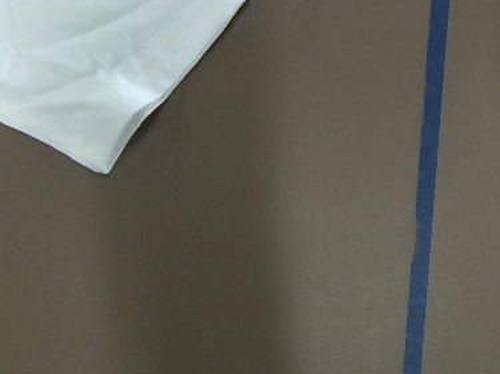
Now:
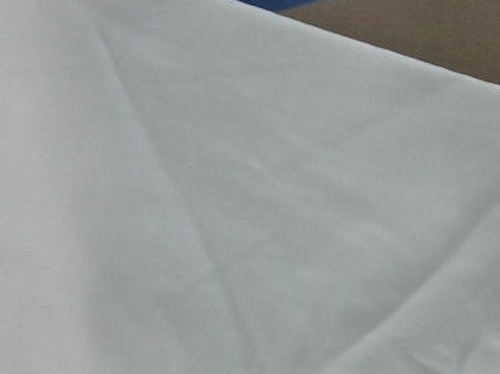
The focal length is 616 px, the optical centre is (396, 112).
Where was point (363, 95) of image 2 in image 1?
out of view
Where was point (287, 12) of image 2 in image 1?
out of view
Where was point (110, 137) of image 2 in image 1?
out of view
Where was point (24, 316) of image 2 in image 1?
out of view
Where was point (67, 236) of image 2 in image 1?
out of view
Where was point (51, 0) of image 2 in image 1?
out of view
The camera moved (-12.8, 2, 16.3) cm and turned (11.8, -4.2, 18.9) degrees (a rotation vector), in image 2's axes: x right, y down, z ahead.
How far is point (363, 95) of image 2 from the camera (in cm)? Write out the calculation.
Same point in image 1: out of view, so can't triangulate
Depth ≈ 16.9 cm
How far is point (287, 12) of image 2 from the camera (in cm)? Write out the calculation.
Same point in image 1: out of view, so can't triangulate
Depth ≈ 17.5 cm
